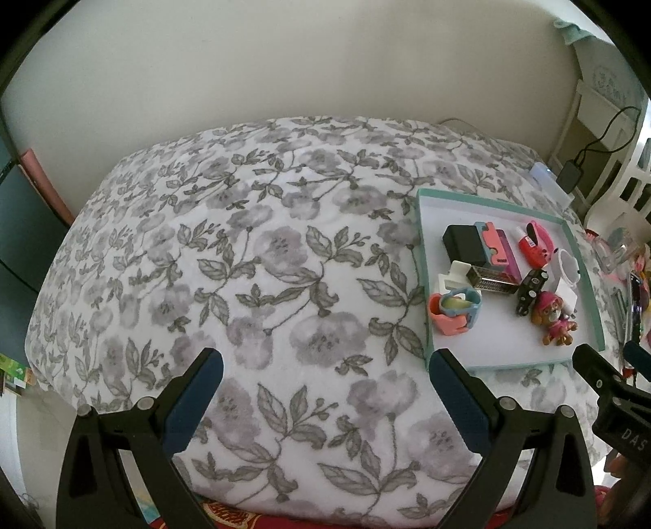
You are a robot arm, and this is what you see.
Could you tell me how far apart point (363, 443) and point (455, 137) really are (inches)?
22.3 inches

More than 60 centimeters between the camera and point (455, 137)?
No

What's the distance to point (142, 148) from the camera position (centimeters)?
56.4 centimeters

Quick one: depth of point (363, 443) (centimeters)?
19.1 centimeters

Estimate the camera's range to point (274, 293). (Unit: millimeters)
274 millimeters

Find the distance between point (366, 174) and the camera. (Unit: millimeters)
362 millimeters

